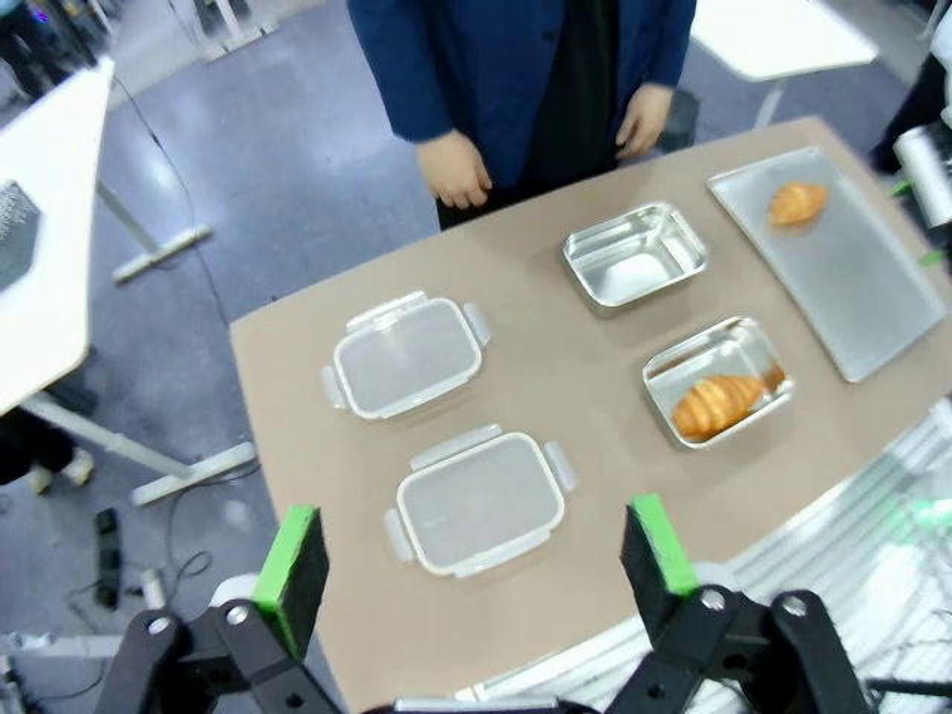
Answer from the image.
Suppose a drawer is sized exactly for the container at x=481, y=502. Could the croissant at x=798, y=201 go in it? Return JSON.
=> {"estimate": "yes"}
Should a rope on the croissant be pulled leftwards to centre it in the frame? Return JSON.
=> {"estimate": "yes"}
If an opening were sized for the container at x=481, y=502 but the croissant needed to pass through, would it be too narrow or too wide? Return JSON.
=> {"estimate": "too wide"}
